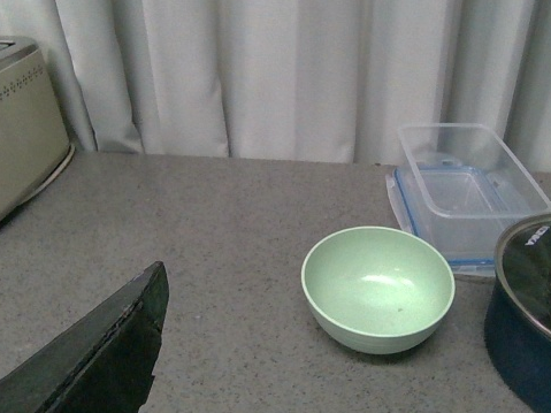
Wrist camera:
> Work out how far the green bowl is from the camera's viewpoint. A rough figure will do.
449 mm.
> Work out how far the dark pot is from the camera's viewpoint. A rough figure will do.
354 mm.
> how wide is the green bowl, more than 200 mm?
Nope.
